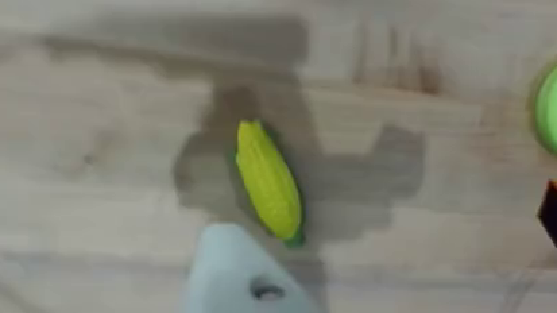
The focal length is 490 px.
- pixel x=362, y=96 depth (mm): 367
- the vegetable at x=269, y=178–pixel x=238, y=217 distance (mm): 49
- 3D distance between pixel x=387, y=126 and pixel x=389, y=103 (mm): 18
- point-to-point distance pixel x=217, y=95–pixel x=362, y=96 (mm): 106
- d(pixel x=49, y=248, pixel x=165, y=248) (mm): 74
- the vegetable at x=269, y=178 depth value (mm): 335
